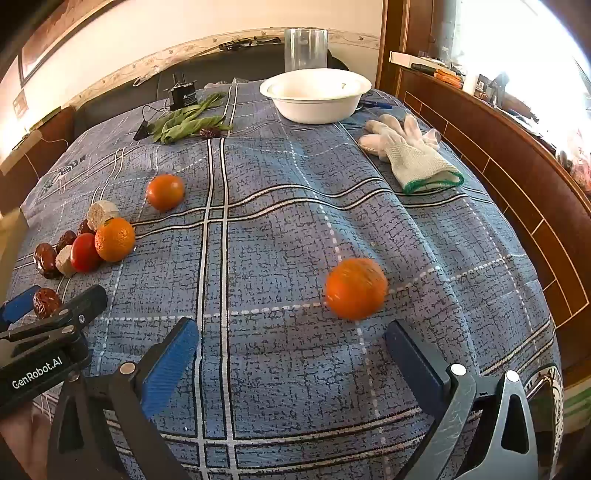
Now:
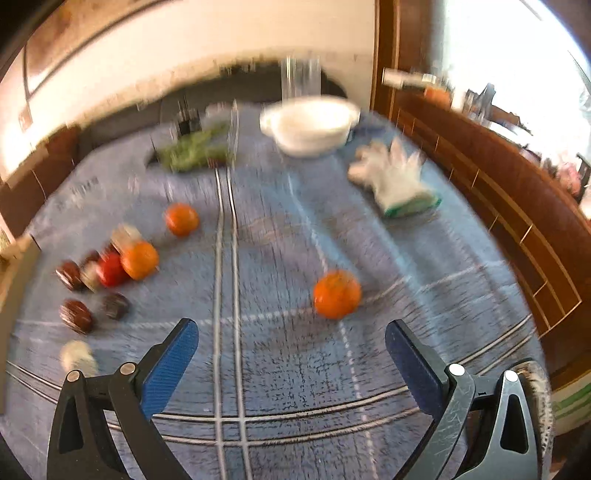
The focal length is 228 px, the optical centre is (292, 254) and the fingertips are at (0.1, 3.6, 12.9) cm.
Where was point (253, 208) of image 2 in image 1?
[248, 178]
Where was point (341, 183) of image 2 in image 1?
[351, 154]
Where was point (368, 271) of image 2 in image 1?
[389, 256]
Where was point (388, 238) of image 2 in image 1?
[409, 218]
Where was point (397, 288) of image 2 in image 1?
[425, 278]
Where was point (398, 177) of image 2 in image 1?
[415, 151]
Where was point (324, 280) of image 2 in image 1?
[339, 265]
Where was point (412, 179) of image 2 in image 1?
[431, 154]
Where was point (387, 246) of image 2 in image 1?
[411, 227]
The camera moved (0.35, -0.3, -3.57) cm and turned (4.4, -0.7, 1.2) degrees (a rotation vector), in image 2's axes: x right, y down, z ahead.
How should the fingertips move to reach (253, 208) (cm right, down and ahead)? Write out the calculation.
Match in image 1: (248, 178)
Lens distortion: too large to triangulate
Depth by eye ≈ 21.4 cm
Right of the camera ≈ -3.8 cm
Down from the camera ≈ -4.5 cm
Offset = (right, down, depth) - fingertips = (-3.8, -4.5, 21.4) - (0.1, 3.6, 12.9) = (-3.9, -8.1, 8.5) cm
Would closing now pinch that exact spot? no
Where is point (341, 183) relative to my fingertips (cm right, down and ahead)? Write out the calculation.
Match in image 1: (351, 154)
Lens distortion: too large to triangulate
Depth by eye ≈ 23.8 cm
Right of the camera ≈ 5.4 cm
Down from the camera ≈ -7.9 cm
Offset = (right, down, depth) - fingertips = (5.4, -7.9, 23.8) - (0.1, 3.6, 12.9) = (5.3, -11.5, 10.9) cm
Would closing now pinch that exact spot? no
